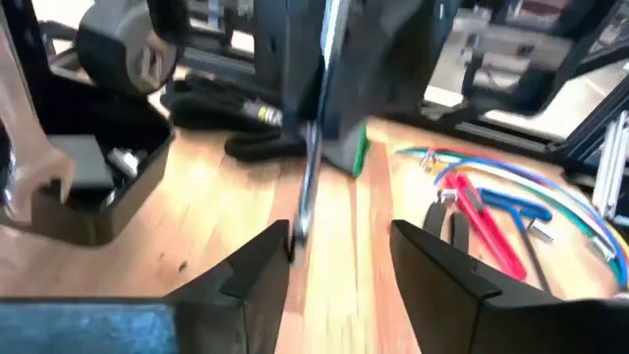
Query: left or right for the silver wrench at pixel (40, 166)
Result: Left, that's it.
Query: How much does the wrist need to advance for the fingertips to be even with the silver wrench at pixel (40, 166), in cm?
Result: 2 cm ahead.
